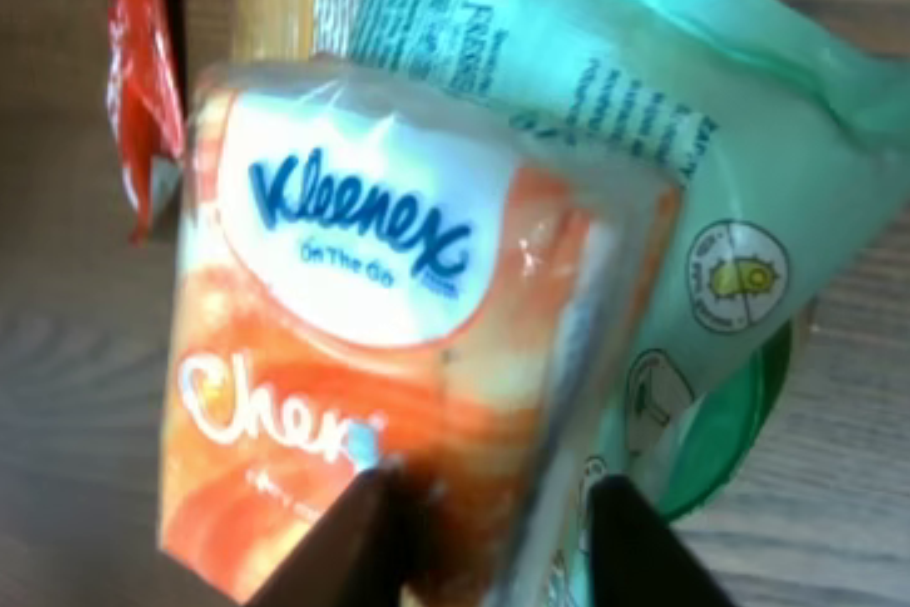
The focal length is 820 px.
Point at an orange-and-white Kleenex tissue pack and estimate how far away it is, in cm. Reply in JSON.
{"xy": [422, 252], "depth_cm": 8.2}
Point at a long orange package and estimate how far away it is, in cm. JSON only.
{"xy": [144, 84], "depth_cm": 27.5}
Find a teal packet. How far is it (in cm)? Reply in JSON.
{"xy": [605, 38], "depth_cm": 9.6}
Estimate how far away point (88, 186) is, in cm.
31.4
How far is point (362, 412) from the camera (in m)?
0.09
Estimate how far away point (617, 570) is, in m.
0.07
